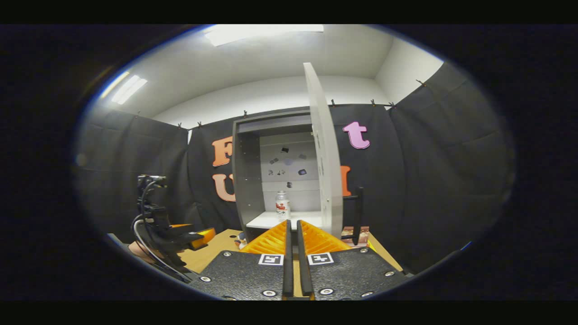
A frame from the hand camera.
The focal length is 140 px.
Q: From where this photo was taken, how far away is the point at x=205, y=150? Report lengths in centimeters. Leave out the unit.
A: 109.6
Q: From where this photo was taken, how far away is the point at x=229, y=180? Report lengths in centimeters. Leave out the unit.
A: 109.1
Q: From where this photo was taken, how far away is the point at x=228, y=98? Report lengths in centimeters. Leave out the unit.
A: 122.0
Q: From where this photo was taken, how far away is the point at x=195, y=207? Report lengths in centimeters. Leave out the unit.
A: 105.2
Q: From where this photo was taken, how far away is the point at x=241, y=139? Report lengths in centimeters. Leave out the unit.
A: 69.9
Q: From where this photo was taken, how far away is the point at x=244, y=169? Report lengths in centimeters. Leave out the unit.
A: 73.8
